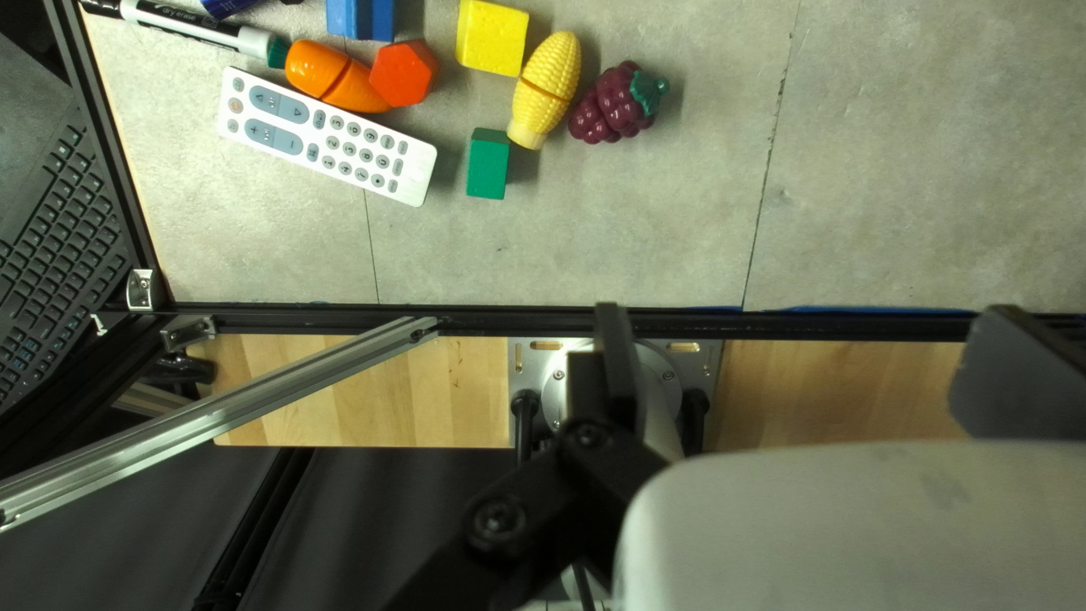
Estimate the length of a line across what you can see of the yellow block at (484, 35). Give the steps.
Actual size ≈ 4.4 cm
Endpoints: (457, 31), (524, 43)
Size in the image = √((524 - 457)² + (43 - 31)²) = 68 px
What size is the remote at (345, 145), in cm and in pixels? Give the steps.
Actual size ≈ 14.9 cm
Endpoints: (220, 99), (430, 177)
Size in the image = √((430 - 220)² + (177 - 99)²) = 224 px
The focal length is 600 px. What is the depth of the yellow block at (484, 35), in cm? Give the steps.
Depth = focal length · actual size / size in the image = 600 · 4.4 / 68 = 38.8 cm
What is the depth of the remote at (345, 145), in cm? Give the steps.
Depth = focal length · actual size / size in the image = 600 · 14.9 / 224 = 39.9 cm
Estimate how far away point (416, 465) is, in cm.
115.5
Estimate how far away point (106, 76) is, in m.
0.423
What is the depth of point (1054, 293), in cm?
50.4
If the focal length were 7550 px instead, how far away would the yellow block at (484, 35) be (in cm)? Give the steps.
Depth = focal length · actual size / size in the image = 7550 · 4.4 / 68 = 488.5 cm
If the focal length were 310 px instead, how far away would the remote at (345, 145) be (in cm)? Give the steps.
Depth = focal length · actual size / size in the image = 310 · 14.9 / 224 = 20.6 cm
